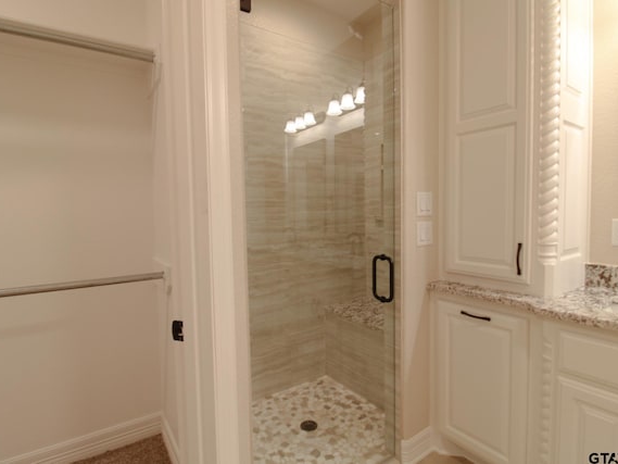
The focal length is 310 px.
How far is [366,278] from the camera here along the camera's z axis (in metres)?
2.52

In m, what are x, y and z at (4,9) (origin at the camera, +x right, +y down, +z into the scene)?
(-1.51, -1.11, 1.52)

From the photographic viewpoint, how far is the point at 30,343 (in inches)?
64.8

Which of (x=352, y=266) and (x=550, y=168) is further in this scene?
(x=352, y=266)

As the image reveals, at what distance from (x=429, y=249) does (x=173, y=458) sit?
1.86m

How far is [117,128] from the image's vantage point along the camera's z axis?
6.02 ft

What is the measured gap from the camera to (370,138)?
219 centimetres

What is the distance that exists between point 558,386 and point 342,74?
238 centimetres

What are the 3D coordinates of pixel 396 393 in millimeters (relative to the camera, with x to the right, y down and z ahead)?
(495, 916, 1799)

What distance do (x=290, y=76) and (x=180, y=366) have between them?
210 centimetres

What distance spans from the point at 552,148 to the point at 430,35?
91 centimetres

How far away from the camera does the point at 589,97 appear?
1.71 metres

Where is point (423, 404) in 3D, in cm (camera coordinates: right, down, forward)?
(66, 101, 186)

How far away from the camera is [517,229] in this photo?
61.4 inches

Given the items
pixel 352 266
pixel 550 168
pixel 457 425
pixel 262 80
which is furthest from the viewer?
pixel 352 266

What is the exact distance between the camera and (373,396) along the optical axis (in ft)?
7.41

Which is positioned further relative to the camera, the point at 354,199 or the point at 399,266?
the point at 354,199

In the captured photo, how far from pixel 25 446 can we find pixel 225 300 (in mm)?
1731

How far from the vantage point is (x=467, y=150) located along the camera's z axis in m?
1.73

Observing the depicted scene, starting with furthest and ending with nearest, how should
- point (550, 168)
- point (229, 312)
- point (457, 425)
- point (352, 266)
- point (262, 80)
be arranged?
1. point (352, 266)
2. point (262, 80)
3. point (457, 425)
4. point (550, 168)
5. point (229, 312)

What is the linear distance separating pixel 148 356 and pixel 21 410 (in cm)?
63

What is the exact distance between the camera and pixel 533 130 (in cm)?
149

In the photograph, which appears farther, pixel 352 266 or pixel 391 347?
pixel 352 266
